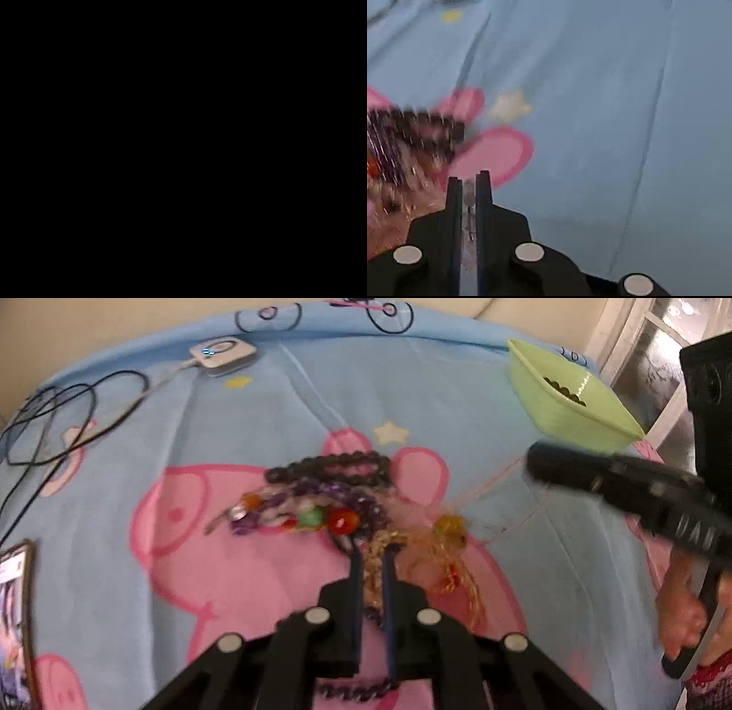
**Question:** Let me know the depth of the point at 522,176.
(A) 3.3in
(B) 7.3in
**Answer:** (B)

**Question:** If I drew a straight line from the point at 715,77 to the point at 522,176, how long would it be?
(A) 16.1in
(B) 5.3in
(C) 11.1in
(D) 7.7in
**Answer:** (B)

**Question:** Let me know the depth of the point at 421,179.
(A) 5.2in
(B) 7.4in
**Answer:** (B)

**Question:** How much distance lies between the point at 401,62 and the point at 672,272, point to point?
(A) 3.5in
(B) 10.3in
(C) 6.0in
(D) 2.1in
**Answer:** (B)

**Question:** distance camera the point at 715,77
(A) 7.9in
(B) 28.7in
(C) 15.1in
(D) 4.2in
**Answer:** (A)

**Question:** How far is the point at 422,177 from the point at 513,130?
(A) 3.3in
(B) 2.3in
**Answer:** (B)

